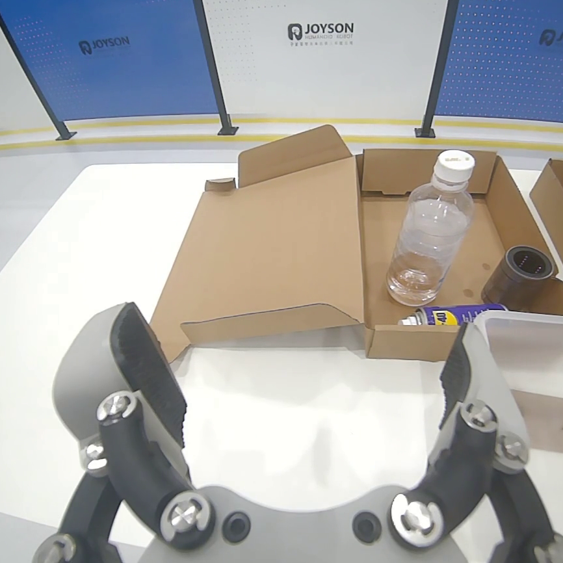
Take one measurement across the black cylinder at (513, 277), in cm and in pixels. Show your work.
True size ≈ 5.2 cm
Opposite edges: (497, 266), (538, 293)
Size in the image = √((538 - 497)² + (293 - 266)²) = 49 px
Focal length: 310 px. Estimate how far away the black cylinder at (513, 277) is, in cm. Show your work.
Distance = focal length · true size / size in the image = 310 · 5.2 / 49 = 32.9 cm
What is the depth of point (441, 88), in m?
1.97
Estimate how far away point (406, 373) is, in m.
0.34
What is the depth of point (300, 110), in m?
2.22
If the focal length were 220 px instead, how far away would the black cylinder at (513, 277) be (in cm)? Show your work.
Distance = focal length · true size / size in the image = 220 · 5.2 / 49 = 23.3 cm
